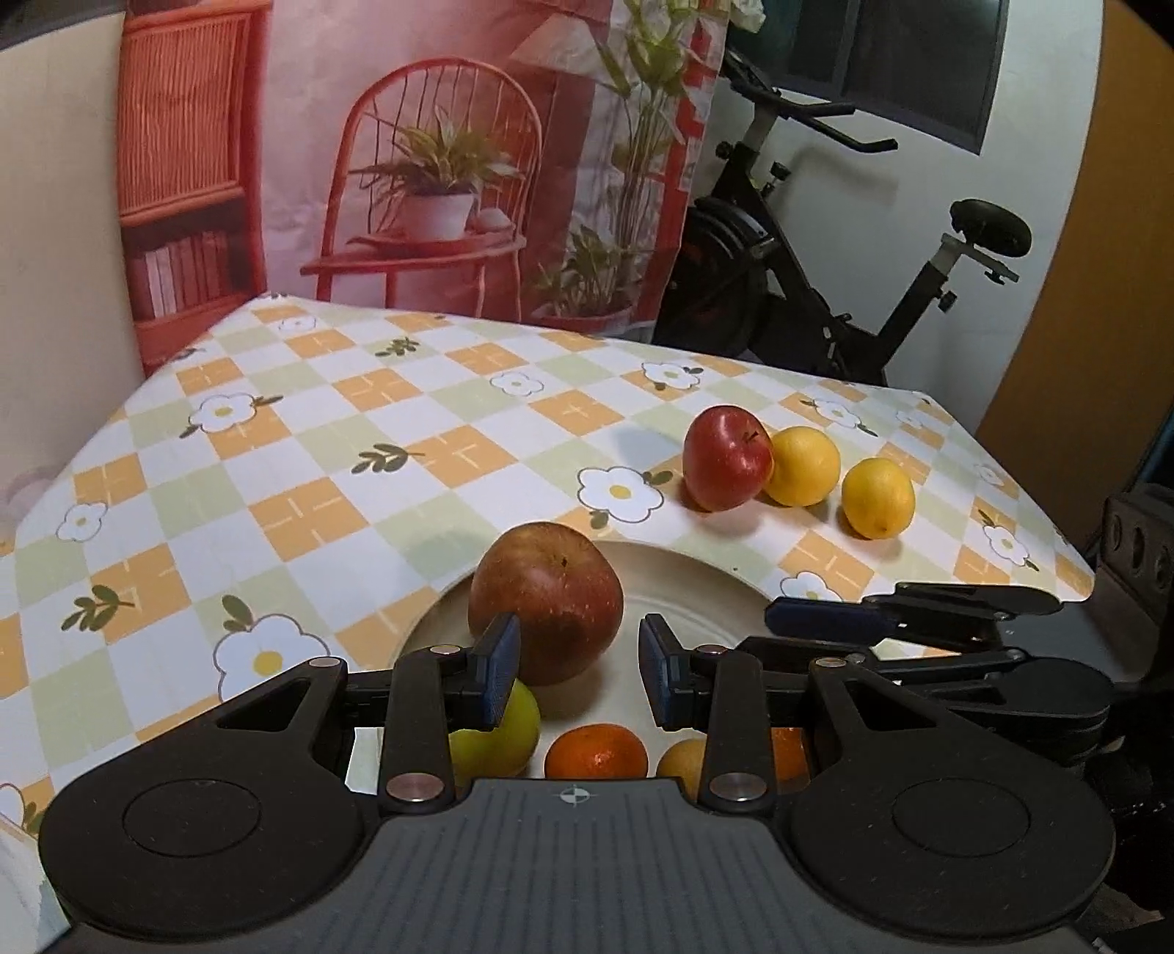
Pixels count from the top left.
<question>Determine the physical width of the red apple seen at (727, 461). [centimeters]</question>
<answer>It's about 5.6 centimeters across.</answer>
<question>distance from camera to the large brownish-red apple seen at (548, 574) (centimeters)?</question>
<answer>About 20.0 centimeters from the camera.</answer>
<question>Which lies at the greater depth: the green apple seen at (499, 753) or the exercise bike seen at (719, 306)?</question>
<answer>The exercise bike is further away.</answer>
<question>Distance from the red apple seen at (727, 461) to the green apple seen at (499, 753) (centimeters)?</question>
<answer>It's about 21.6 centimeters.</answer>
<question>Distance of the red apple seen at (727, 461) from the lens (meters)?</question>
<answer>It's 0.314 meters away.</answer>
